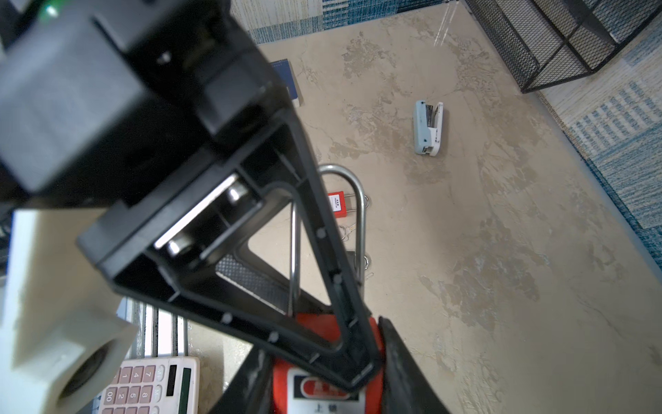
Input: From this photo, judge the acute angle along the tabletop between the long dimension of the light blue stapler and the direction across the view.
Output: 85 deg
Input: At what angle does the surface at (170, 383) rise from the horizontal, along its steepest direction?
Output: 8 deg
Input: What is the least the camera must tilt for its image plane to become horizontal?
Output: 21 deg
